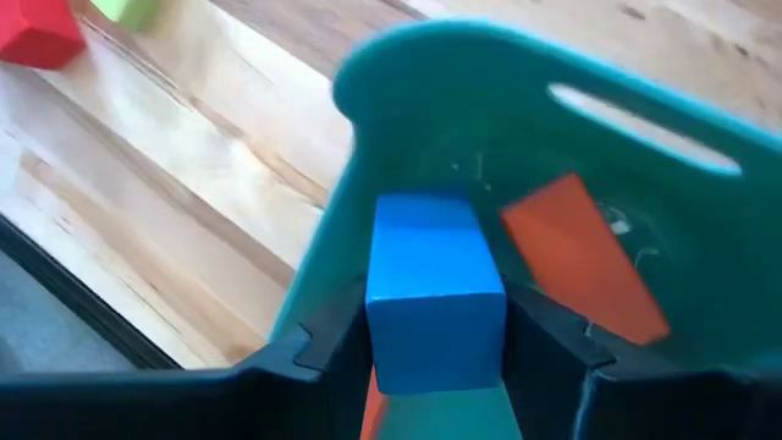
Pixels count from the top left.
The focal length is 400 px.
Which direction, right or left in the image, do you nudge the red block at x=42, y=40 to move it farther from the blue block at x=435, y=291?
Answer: left
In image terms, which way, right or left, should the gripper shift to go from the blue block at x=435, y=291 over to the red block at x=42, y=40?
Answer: left
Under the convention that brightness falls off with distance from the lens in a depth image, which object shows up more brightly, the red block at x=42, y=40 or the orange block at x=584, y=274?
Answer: the orange block
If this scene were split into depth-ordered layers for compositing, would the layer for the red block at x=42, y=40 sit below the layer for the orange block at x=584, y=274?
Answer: yes
